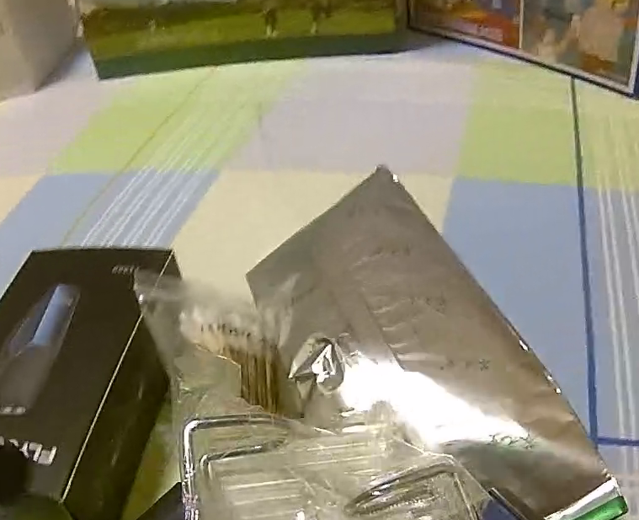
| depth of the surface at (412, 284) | 22.9 cm |
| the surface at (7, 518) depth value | 19.3 cm |
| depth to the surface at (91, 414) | 20.4 cm |
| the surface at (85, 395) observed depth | 21.2 cm |
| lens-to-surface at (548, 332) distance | 26.7 cm |
